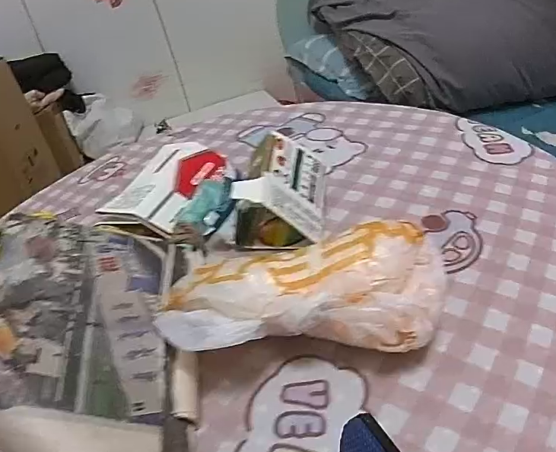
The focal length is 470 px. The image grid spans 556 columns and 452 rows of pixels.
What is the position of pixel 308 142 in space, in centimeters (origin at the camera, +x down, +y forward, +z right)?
(-7.3, 41.0, 2.8)

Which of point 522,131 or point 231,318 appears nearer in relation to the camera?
point 231,318

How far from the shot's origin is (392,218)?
0.963 feet

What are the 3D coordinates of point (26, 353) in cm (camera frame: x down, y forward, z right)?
(5.4, 17.5, -10.7)

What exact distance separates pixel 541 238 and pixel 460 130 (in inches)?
6.09

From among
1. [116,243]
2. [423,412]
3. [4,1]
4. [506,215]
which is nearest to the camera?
[423,412]

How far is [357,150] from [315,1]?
4.244 ft

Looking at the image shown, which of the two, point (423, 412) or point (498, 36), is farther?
point (498, 36)

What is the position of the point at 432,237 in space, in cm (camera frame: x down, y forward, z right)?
(0.4, 27.2, 9.3)

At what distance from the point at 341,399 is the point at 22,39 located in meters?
1.551

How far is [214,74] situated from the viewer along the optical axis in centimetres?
155.2

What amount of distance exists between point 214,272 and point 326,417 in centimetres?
8.1

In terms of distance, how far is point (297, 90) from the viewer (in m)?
1.606

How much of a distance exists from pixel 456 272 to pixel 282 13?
1455 millimetres

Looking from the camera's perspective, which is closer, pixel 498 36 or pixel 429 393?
pixel 429 393

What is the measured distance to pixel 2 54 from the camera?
4.243ft

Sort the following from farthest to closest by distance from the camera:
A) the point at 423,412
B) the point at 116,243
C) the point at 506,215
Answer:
the point at 506,215
the point at 116,243
the point at 423,412

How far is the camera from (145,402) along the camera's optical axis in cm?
18.4

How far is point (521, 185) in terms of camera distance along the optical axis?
0.981ft

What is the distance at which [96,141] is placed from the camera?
1.317 meters

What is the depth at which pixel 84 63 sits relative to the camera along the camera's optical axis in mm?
1403

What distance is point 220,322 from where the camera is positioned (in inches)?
7.60

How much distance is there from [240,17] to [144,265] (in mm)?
1450
